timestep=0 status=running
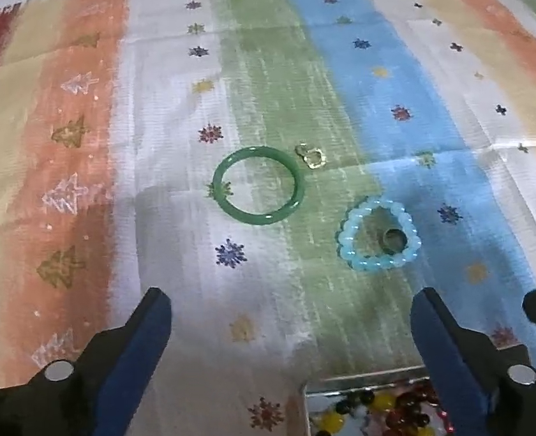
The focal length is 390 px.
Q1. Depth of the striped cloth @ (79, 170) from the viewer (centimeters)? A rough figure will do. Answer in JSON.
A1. {"value_cm": 31}

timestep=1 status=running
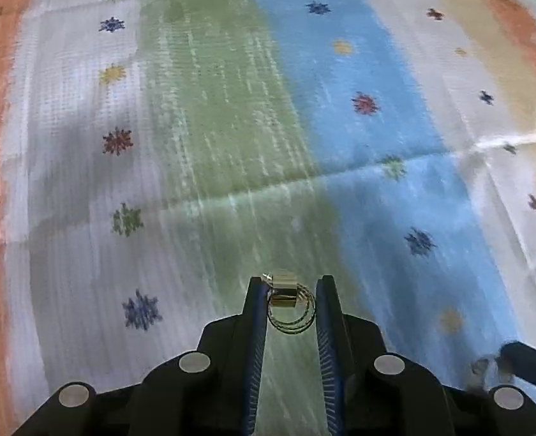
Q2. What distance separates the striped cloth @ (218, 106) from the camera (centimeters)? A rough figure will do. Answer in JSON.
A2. {"value_cm": 28}

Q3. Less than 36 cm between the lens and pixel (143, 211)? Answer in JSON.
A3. {"value": true}

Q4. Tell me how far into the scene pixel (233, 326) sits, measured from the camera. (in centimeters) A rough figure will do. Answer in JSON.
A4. {"value_cm": 10}

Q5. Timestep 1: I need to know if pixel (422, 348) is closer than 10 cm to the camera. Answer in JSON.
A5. {"value": false}

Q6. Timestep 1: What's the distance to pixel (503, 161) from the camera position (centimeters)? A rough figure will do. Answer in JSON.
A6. {"value_cm": 31}

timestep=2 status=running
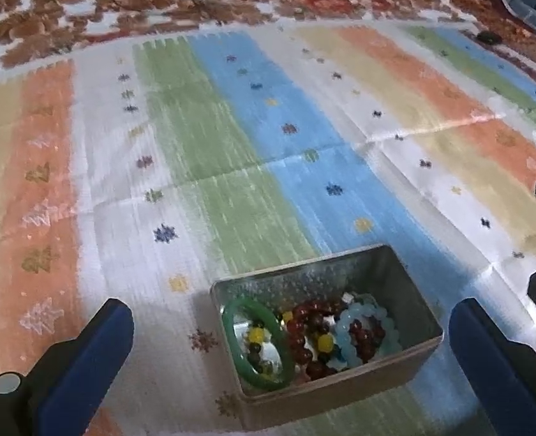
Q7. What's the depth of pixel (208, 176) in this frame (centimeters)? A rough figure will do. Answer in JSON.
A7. {"value_cm": 44}

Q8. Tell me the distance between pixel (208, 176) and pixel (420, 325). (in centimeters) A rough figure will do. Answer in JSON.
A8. {"value_cm": 28}

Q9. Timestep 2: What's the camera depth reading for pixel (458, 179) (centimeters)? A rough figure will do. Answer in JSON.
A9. {"value_cm": 46}

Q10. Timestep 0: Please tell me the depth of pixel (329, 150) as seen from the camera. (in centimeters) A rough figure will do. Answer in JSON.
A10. {"value_cm": 34}

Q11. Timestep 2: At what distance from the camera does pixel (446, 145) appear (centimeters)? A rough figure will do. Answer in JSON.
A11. {"value_cm": 51}

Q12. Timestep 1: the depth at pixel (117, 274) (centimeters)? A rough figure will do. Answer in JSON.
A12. {"value_cm": 22}

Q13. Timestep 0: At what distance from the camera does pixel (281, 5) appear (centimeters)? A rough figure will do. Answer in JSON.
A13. {"value_cm": 46}

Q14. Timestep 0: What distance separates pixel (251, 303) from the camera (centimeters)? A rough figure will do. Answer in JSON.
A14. {"value_cm": 27}

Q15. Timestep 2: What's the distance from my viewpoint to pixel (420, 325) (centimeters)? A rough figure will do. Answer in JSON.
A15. {"value_cm": 27}

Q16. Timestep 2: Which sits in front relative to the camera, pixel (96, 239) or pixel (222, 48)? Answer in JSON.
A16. {"value": "pixel (96, 239)"}

